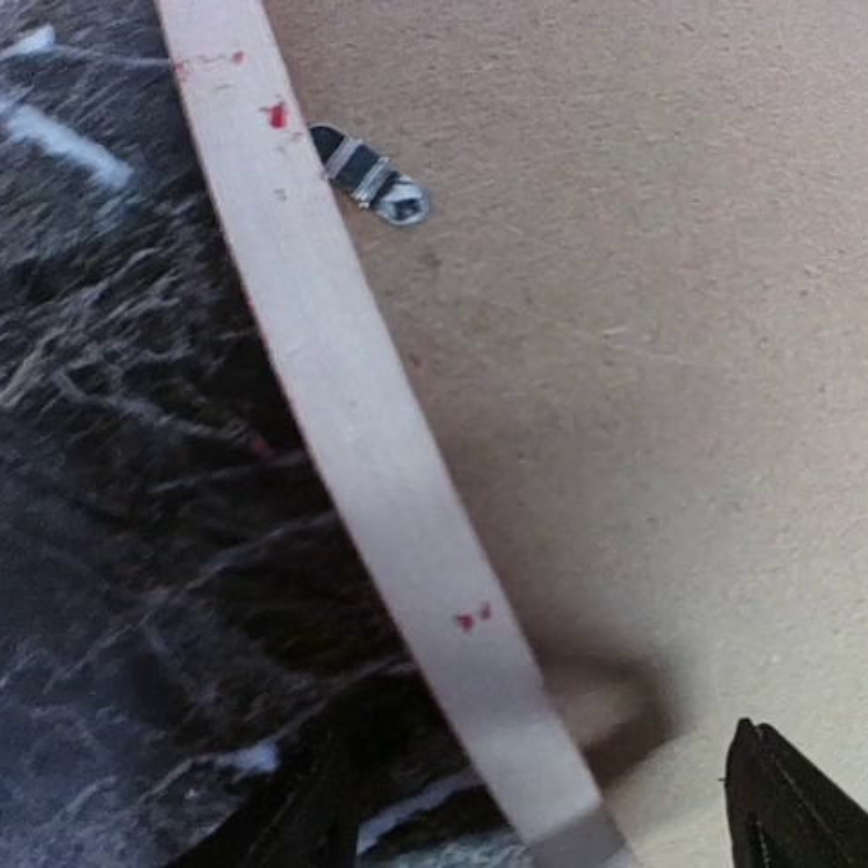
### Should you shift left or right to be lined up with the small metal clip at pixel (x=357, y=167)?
left

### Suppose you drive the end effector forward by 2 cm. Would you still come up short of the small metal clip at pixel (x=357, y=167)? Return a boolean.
true

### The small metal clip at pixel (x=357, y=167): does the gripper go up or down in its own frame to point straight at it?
up

